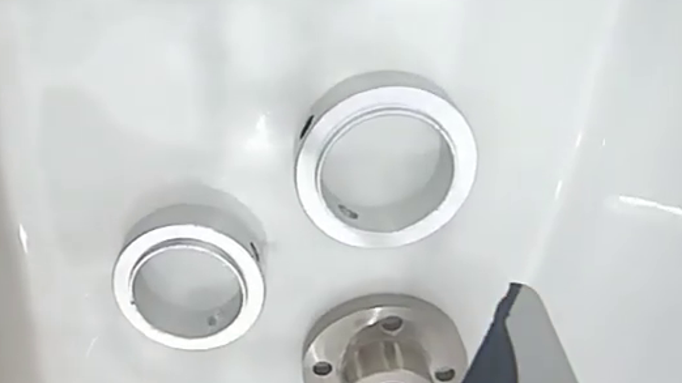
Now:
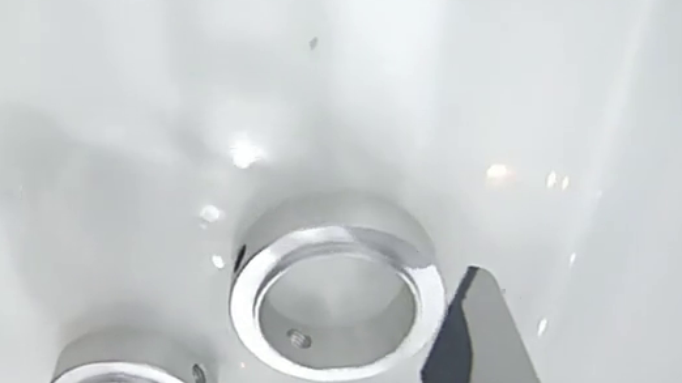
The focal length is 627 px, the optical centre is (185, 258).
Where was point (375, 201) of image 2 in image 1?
[420, 82]
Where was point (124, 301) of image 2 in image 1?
[197, 173]
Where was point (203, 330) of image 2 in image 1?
[261, 206]
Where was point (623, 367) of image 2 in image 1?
[616, 261]
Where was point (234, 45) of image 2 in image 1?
out of view
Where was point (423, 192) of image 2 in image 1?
[459, 75]
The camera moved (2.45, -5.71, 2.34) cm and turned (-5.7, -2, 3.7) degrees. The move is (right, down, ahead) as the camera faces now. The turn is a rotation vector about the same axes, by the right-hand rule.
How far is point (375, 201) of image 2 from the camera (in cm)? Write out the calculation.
In image 1: (420, 82)
Lens distortion: small
With the camera's turn undone = (420, 82) rotated by (5.7, 2, -3.7) degrees = (440, -7)
Parallax in y = -7 − 201 = -208 px
Pixels from centre = -7 − 258 = -265 px
Depth = (focal length × move down − pixels from centre × move ahead) / parallax = (627 × (-5.71) − (-265) × 2.34) / (-208) = (-3580.17 − (-620.1)) / (-208) = -2960.07 / (-208) = 14.2 cm
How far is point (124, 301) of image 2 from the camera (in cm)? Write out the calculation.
In image 1: (197, 173)
Lens distortion: small
With the camera's turn undone = (197, 173) rotated by (5.7, 2, -3.7) degrees = (212, 107)
Parallax in y = 107 − 301 = -194 px
Pixels from centre = 107 − 258 = -151 px
Depth = (focal length × move down − pixels from centre × move ahead) / parallax = (627 × (-5.71) − (-151) × 2.34) / (-194) = (-3580.17 − (-353.34)) / (-194) = -3226.83 / (-194) = 16.6 cm
